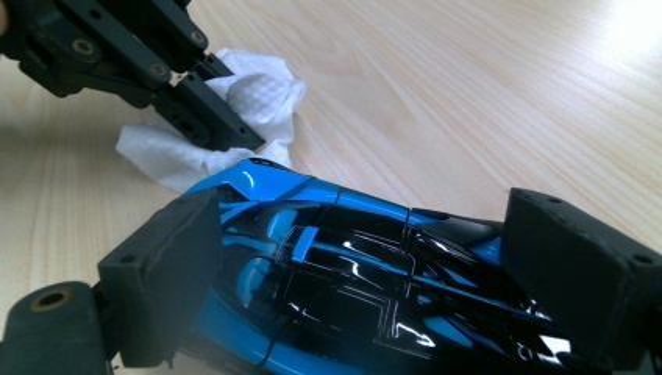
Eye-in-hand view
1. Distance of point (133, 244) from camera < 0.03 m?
No
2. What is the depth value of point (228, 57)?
It's about 0.156 m away.
